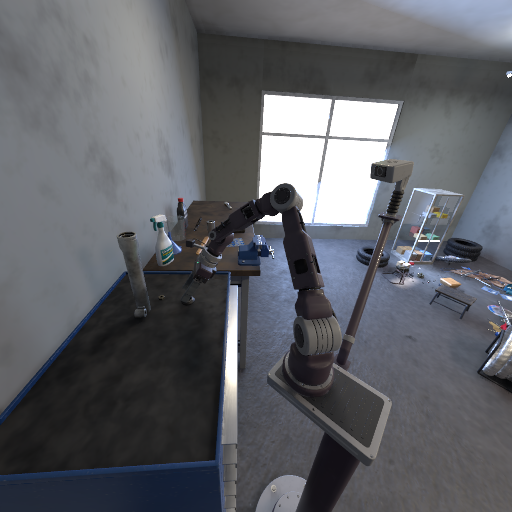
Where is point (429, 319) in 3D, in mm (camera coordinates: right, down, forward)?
(1739, 637, 2223)

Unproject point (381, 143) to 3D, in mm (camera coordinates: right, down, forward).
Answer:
(1921, -1722, 3395)

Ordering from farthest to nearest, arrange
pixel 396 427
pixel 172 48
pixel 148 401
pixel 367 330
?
pixel 367 330, pixel 172 48, pixel 396 427, pixel 148 401

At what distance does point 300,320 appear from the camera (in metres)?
0.487

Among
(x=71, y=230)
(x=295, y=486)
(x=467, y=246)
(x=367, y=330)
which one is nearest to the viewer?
(x=71, y=230)

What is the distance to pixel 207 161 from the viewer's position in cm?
326.2

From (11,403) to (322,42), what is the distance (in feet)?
12.756

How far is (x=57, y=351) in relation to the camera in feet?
1.972

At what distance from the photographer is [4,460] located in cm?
40.7

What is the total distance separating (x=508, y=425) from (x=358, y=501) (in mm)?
1145

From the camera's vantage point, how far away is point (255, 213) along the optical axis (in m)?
0.604

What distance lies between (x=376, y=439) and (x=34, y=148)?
100.5cm

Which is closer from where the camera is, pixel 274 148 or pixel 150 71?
pixel 150 71

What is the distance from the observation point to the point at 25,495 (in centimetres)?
40.7

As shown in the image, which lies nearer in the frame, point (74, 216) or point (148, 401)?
point (148, 401)

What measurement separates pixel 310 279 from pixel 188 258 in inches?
36.99

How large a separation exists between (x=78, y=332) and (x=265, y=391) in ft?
4.048

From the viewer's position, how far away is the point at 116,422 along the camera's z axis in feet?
1.538

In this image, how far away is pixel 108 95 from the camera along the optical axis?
84.2 cm

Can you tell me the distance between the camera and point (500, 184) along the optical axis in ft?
11.130

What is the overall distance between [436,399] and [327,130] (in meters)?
3.272

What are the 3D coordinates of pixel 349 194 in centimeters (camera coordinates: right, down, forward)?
(157.1, -103.3, 372.7)
